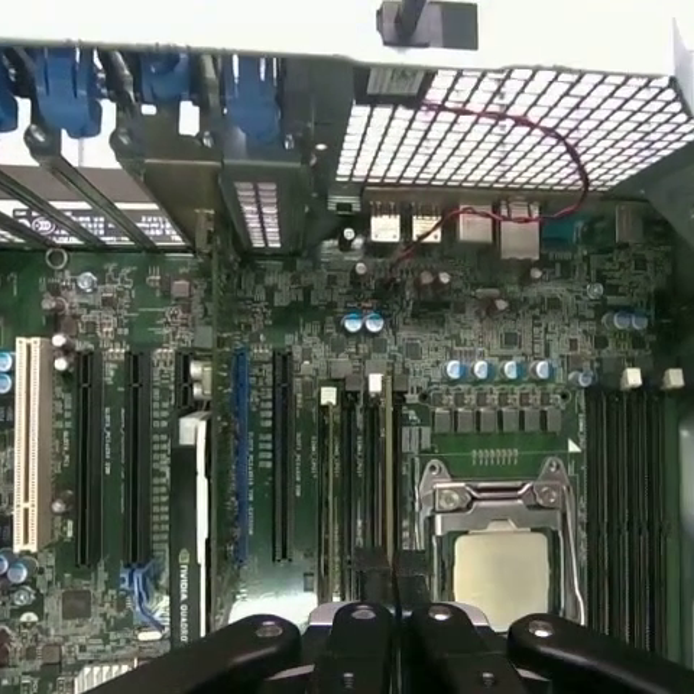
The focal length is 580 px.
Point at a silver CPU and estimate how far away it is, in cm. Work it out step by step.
Location: (500, 566)
Endpoints: (453, 579), (550, 579)
Apparent span = 550 − 453 = 97 px
Actual span ≈ 4.4 cm
Distance = focal length × actual span ÷ apparent span = 580 × 4.4 ÷ 97 = 26.3 cm
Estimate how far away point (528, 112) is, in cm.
15.4
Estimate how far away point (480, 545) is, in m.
0.251
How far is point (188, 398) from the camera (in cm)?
24.4
